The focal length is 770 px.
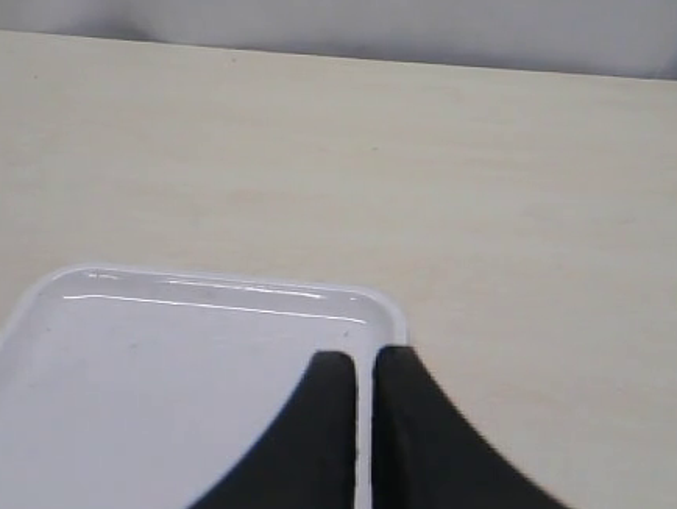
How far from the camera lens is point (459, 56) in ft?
2.188

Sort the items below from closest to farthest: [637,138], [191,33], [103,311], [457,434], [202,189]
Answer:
[457,434] → [103,311] → [202,189] → [637,138] → [191,33]

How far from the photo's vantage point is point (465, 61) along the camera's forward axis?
670 millimetres

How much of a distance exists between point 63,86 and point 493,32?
1.170 feet

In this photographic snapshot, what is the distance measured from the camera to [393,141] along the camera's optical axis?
559mm

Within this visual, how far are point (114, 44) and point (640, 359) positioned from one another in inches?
19.92

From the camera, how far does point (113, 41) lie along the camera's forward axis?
67.7cm

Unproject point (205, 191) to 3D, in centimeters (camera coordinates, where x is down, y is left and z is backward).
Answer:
(-4.1, 8.7, -49.8)

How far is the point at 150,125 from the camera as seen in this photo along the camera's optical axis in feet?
1.843

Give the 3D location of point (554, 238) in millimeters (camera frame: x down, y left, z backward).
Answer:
(-10, -134, -478)

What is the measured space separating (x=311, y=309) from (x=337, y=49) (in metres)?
0.334

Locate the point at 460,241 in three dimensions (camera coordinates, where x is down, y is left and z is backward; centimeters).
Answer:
(-0.8, -7.5, -47.0)

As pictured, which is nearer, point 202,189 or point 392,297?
point 392,297

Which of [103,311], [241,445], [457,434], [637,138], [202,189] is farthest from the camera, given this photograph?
[637,138]

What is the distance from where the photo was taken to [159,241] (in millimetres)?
456

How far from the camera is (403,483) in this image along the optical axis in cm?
8.1

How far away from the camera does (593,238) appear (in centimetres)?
48.1

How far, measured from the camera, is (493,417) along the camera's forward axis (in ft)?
1.202

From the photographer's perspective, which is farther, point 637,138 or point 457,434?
point 637,138

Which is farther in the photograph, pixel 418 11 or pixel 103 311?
pixel 418 11

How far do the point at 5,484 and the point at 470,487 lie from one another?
0.310 metres

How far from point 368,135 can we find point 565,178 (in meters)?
0.143

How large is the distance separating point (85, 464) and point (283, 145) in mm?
275
